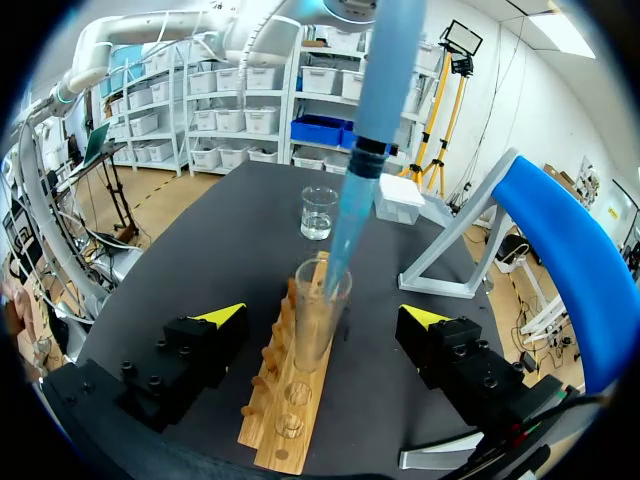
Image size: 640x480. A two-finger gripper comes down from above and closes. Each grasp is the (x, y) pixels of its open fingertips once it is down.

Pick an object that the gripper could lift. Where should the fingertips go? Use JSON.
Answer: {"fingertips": [[295, 206], [340, 212]]}

